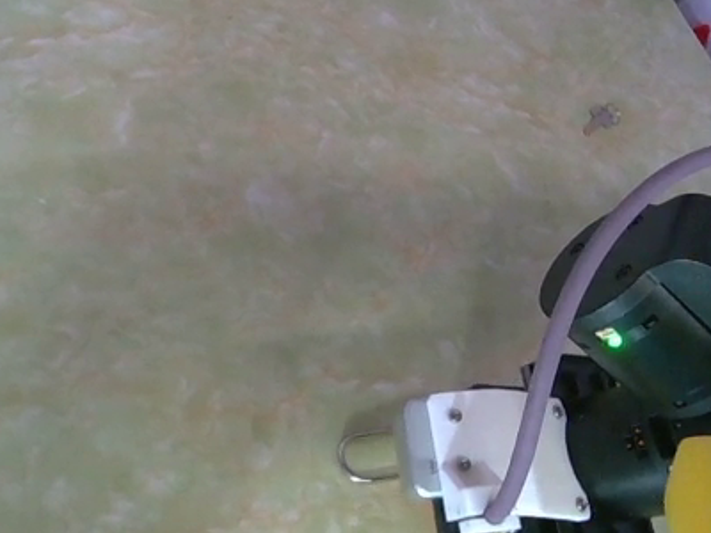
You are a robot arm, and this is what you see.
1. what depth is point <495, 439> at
Around 30.7 cm.
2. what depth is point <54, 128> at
Around 42.0 cm.
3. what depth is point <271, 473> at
Around 38.4 cm.
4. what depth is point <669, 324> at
Around 24.4 cm.
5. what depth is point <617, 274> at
Around 25.1 cm.
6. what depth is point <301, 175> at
Around 49.0 cm.
